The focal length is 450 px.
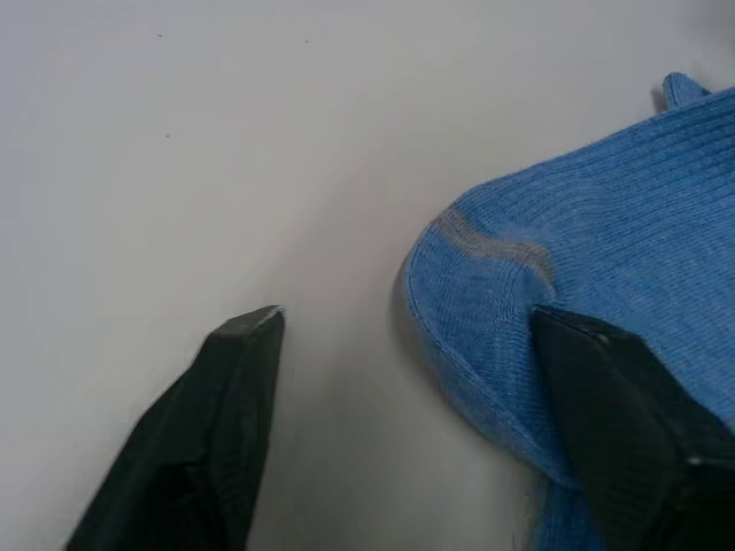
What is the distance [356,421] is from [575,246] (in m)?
0.067

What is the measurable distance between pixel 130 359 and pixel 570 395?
8.6 centimetres

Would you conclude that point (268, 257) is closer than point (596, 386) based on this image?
No

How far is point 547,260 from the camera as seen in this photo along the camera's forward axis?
104 millimetres

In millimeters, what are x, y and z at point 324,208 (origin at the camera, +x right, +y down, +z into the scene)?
(-13, -16, 114)

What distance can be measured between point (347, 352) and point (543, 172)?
68 millimetres

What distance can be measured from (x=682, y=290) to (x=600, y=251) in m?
0.022

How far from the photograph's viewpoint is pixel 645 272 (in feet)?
0.362

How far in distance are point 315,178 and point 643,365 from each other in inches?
3.32

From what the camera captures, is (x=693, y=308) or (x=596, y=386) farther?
(x=693, y=308)

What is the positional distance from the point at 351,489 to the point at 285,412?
0.066 ft

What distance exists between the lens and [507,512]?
0.287 feet

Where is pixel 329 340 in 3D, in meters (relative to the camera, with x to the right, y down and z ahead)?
(-0.010, 0.016, 0.101)

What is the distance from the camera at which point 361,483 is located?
8.8 centimetres

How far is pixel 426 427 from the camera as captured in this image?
0.097 metres

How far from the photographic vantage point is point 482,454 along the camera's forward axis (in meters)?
0.092

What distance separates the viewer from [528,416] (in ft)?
0.275

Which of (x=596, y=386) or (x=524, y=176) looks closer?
(x=596, y=386)

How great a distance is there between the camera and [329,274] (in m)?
0.107

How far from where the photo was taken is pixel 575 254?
0.109 meters

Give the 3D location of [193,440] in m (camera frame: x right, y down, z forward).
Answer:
(-0.024, 0.022, 0.057)
